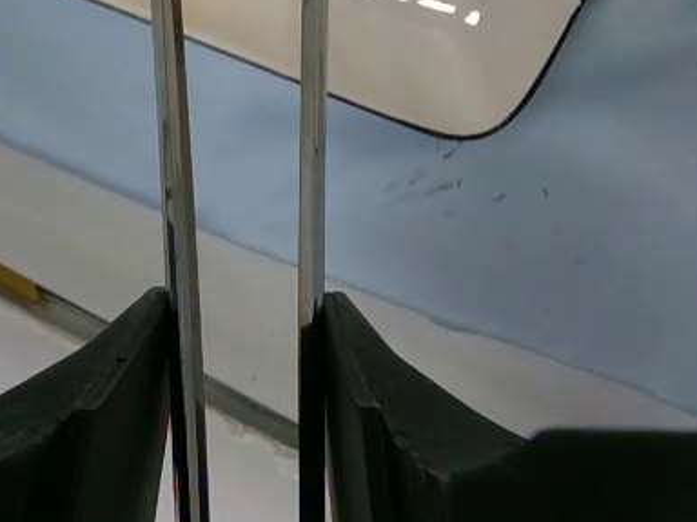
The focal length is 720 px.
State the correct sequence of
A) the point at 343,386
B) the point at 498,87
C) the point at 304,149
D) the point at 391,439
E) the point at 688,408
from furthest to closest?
the point at 688,408
the point at 304,149
the point at 498,87
the point at 343,386
the point at 391,439

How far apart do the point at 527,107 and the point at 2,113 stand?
0.689ft

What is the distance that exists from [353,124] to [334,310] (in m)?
0.14

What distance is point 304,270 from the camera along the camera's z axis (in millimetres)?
285

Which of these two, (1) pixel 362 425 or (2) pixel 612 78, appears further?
(2) pixel 612 78

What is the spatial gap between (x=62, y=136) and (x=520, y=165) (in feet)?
0.59

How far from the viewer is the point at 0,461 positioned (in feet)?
0.20

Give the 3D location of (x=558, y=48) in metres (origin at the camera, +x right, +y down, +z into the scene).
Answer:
(0.063, -0.065, 0.218)

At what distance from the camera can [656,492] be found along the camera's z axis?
34mm

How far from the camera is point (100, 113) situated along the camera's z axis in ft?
0.90

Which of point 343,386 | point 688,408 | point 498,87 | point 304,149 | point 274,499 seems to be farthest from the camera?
point 274,499

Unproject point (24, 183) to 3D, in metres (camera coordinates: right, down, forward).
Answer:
(-0.143, -0.034, 0.301)

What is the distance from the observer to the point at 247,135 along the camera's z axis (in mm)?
266

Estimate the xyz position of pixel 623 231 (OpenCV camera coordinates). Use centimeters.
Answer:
(9.6, -1.1, 25.9)

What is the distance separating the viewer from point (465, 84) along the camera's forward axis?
0.750 ft

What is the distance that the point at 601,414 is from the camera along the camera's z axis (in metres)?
0.29

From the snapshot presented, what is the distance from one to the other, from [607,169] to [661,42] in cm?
4.5

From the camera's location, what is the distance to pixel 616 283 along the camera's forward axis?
26.7 centimetres

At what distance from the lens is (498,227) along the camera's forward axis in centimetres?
26.8

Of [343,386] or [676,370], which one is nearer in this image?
[343,386]

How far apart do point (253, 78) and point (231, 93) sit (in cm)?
1.1

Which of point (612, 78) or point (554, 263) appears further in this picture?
point (554, 263)

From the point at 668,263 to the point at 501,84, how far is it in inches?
3.60
